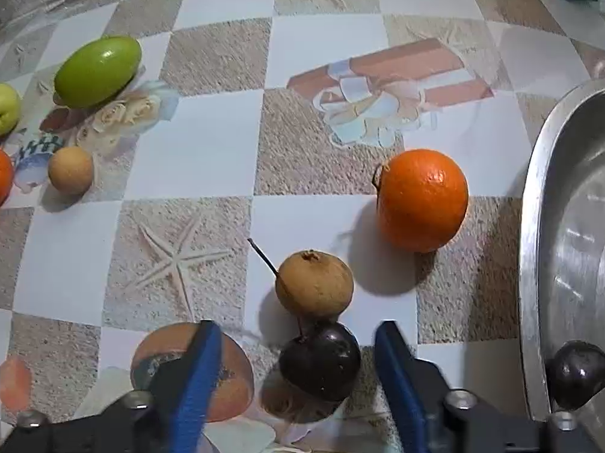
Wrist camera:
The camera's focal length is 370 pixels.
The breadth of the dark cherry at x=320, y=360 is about 1.0 inches.
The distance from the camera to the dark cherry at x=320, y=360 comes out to 4.4 inches.
